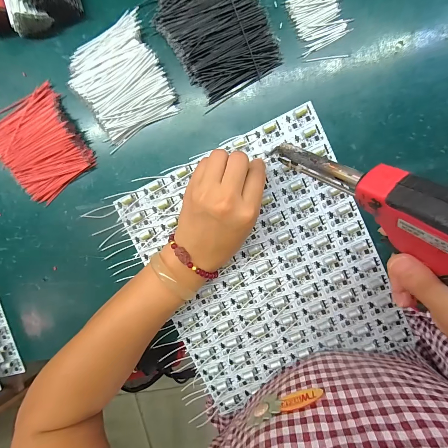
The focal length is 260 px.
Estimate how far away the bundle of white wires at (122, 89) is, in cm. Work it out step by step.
Edges: (97, 36), (151, 124)
Physical size ≈ 10.9 cm
Size in the image = √((151 - 97)² + (124 - 36)²) = 103 px
Distance = focal length × physical size / size in the image = 260 × 10.9 / 103 = 27.5 cm
